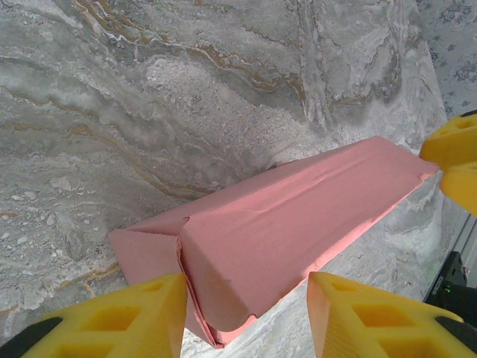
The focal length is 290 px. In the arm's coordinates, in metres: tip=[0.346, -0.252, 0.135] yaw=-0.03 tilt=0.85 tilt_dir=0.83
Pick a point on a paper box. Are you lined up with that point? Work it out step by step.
Paper box: pixel (246, 242)
Where the gripper would land, going straight down: (246, 289)
Gap right in the image ~ 0.006 m
Gap up in the image ~ 0.014 m
Image right, in the arm's axes = (cos(yaw), sin(yaw)) = (cos(-0.03), sin(-0.03)) = (1.000, -0.030)
Image up, in the arm's axes = (-sin(yaw), cos(yaw)) = (0.030, 1.000)
Move = gap right * image right + gap up * image up = 0.006 * (1.000, -0.030) + 0.014 * (0.030, 1.000) = (0.006, 0.014) m
New position = tip + move = (0.346, -0.252) + (0.006, 0.014) = (0.352, -0.238) m
Distance to move = sqrt(0.006**2 + 0.014**2) = 0.015 m
Lined up (within 0.02 m)? 0.015 < 0.02, so yes
